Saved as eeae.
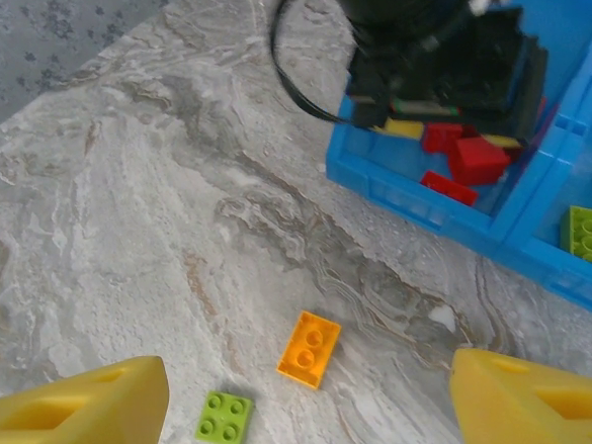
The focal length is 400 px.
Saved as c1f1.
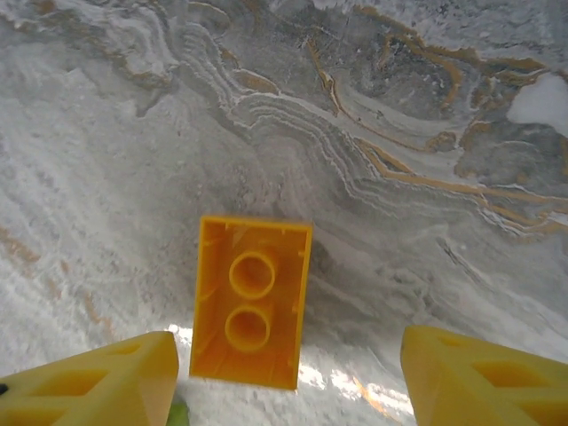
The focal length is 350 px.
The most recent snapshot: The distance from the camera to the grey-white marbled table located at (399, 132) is 0.114 m.
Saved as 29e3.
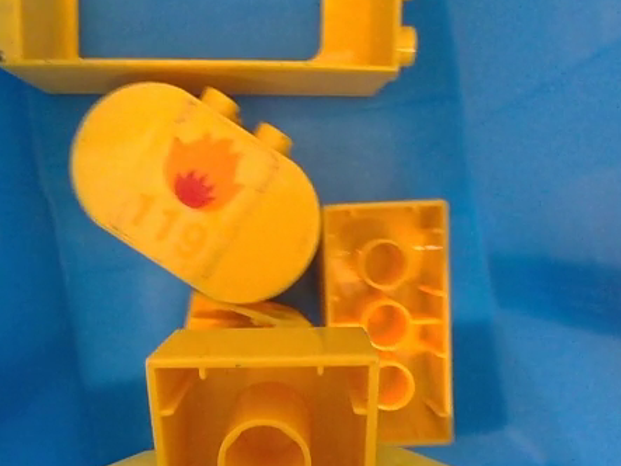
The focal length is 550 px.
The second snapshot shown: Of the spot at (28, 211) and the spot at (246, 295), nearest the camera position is the spot at (246, 295).
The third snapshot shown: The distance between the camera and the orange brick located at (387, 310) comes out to 0.143 m.
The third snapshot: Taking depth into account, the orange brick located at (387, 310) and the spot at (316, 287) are 0.026 m apart.
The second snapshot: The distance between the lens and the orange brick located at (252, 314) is 0.107 m.
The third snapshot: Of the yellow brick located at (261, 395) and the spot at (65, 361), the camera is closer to the yellow brick located at (261, 395).
